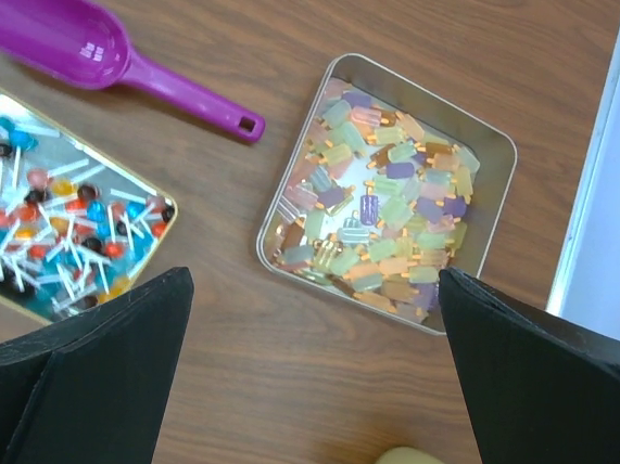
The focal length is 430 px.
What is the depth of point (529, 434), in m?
0.086
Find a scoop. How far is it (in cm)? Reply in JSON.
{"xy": [46, 26], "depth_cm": 31.1}
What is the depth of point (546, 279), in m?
0.447
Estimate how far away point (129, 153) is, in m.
0.343
